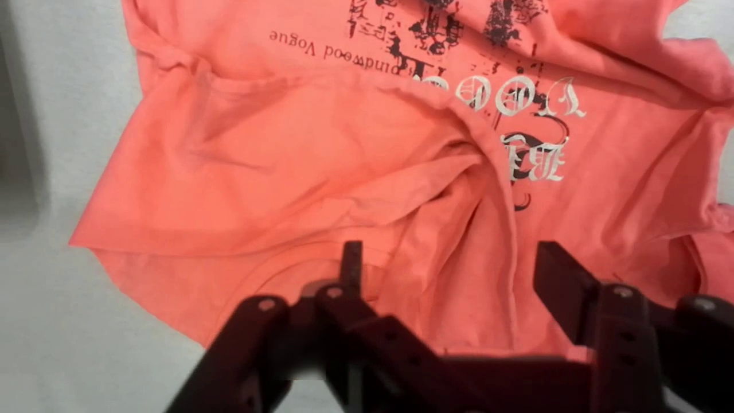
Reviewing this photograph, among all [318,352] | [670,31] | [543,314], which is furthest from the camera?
[543,314]

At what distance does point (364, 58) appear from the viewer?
0.901 feet

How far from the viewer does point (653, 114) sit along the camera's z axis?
268 millimetres

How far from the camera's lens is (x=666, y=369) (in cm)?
11.5

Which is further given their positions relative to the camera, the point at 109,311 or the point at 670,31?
the point at 109,311

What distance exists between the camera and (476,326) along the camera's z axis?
290 millimetres

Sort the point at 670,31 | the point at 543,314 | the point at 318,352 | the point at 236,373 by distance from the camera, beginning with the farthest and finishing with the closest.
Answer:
the point at 543,314 > the point at 670,31 > the point at 318,352 > the point at 236,373

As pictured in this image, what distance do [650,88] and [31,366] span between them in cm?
51.7

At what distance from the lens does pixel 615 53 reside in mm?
238

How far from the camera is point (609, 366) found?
0.275 feet

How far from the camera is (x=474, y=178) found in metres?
0.277

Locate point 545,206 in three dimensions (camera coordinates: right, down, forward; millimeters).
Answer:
(121, 0, 288)

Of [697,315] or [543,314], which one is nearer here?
[697,315]

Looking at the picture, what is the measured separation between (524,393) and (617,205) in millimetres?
243

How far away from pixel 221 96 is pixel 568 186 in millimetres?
240

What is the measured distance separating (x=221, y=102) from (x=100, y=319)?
21.4 cm

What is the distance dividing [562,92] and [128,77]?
29.6cm

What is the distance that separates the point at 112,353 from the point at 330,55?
0.991 feet

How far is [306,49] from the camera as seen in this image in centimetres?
27.6

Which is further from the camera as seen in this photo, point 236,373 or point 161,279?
point 161,279

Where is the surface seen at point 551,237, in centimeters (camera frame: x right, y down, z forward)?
(12.5, 2.1, 28.8)

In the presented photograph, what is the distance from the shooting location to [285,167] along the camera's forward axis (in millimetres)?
287

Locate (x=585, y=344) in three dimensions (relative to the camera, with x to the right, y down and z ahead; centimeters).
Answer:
(6.8, 4.3, 13.2)
